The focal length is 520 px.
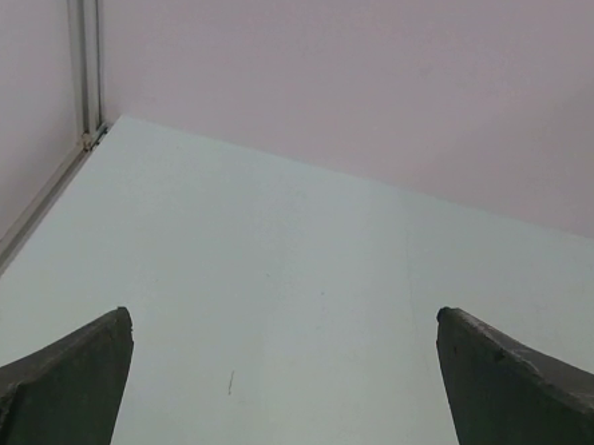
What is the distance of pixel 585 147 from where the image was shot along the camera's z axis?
2.243ft

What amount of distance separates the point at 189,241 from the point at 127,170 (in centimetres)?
13.4

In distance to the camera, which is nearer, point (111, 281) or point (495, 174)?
point (111, 281)

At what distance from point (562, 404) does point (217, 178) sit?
1.992 ft

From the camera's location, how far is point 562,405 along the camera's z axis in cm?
8.2

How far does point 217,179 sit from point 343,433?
13.86 inches

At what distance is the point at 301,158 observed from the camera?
2.424ft

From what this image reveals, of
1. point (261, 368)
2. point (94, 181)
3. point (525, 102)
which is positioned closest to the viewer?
point (261, 368)

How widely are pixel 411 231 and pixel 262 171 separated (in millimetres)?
210

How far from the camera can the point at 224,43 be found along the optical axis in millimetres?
650

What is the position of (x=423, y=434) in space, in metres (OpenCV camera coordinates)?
(0.116, 0.195, 0.466)

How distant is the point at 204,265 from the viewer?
0.553 metres

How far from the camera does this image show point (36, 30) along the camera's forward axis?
541 mm

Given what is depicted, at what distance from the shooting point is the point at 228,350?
482mm

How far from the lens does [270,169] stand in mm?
709

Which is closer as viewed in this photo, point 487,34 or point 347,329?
point 347,329

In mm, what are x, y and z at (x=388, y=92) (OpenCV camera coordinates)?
(114, -161, 667)

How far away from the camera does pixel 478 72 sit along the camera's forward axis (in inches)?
25.13

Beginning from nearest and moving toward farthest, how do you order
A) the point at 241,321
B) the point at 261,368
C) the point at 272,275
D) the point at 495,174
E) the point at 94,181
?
the point at 261,368 < the point at 241,321 < the point at 272,275 < the point at 94,181 < the point at 495,174

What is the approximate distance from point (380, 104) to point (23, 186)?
0.436 m

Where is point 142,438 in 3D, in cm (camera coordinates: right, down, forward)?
(-12.4, 17.3, 40.2)

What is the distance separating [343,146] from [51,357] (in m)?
0.638

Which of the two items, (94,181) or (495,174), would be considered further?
(495,174)
